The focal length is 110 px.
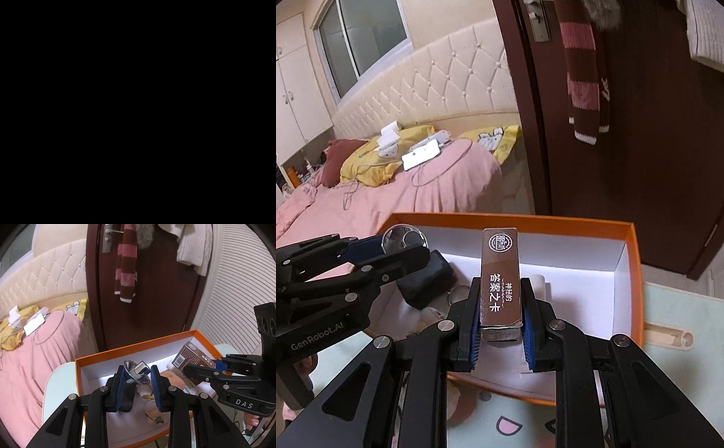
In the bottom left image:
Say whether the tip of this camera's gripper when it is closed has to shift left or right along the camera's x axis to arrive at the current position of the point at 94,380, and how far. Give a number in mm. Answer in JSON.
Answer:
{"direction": "left", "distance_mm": 75}

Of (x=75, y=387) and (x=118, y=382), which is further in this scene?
(x=75, y=387)

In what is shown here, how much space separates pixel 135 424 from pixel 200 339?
0.664 feet

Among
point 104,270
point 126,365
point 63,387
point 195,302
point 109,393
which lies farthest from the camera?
point 195,302

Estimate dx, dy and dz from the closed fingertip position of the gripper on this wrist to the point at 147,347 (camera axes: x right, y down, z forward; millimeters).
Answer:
(14, -25, 39)

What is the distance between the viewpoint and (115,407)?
2.51 inches

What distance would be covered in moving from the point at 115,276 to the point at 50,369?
54.6 centimetres

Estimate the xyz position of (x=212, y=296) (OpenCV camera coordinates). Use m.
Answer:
(0.536, -0.323, 0.584)

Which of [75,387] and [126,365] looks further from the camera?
[75,387]

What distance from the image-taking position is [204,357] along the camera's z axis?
0.380 feet

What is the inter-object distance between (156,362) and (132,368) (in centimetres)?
10.9

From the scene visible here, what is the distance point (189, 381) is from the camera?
0.162 meters

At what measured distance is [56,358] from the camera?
0.292 m

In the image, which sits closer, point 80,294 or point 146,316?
point 80,294

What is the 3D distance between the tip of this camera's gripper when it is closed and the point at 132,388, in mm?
35

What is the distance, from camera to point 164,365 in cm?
20.7

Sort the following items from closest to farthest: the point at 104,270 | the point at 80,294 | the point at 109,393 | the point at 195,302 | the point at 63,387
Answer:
the point at 109,393 → the point at 63,387 → the point at 104,270 → the point at 80,294 → the point at 195,302

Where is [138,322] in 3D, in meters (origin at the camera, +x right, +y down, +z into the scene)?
(0.005, -0.136, 0.749)

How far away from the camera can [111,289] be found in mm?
552

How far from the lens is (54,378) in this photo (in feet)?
0.516

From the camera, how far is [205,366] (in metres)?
0.112

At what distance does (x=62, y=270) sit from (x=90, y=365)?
62.1 centimetres

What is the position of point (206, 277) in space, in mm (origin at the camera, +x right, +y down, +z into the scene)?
(495, -461, 538)

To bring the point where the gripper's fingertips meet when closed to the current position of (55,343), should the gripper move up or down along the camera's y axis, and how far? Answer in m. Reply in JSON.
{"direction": "up", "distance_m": 0.027}

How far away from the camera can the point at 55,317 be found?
1.389 feet

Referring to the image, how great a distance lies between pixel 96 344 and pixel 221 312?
953 millimetres

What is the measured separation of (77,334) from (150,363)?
382 mm
